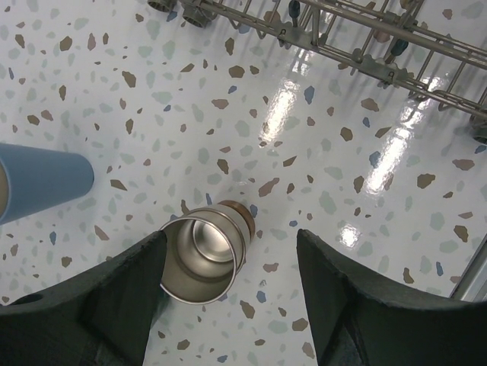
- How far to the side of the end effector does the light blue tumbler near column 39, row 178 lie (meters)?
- The lateral move that lines the hand up with the light blue tumbler near column 39, row 178 is 0.207 m left.
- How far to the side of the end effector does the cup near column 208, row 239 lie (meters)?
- The lateral move that lines the hand up with the cup near column 208, row 239 is 0.039 m left.
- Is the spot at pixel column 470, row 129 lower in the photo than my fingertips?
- No.
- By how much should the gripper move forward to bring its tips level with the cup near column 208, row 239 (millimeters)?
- Measured along the approach axis, the fingertips are short of the cup near column 208, row 239 by 109 mm.
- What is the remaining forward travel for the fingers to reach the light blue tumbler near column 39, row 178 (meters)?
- The remaining forward travel before the fingers are even with the light blue tumbler near column 39, row 178 is 0.129 m.
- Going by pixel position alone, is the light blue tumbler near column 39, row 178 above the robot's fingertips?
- Yes.
